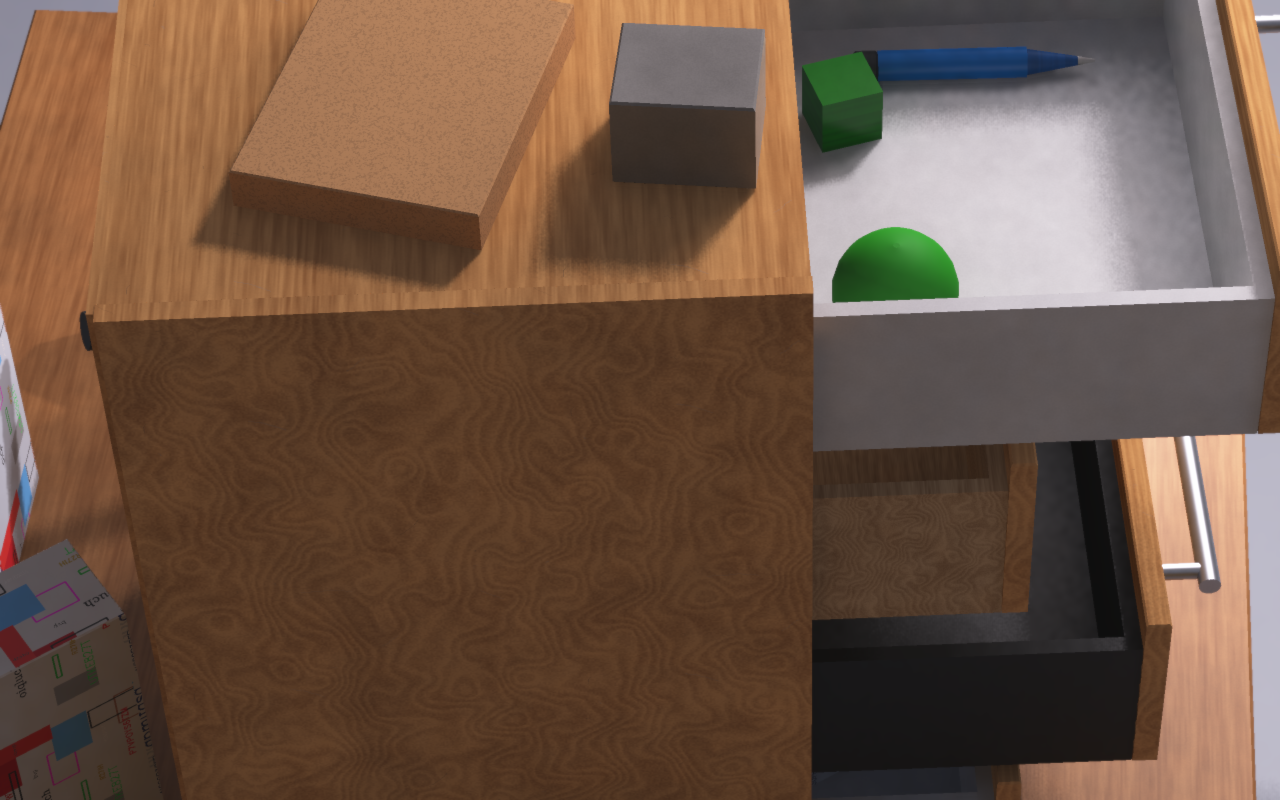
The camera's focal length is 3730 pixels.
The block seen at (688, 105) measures 0.06 metres across.
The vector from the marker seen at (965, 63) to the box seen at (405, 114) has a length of 0.32 metres.
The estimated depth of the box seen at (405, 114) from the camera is 1.59 metres.
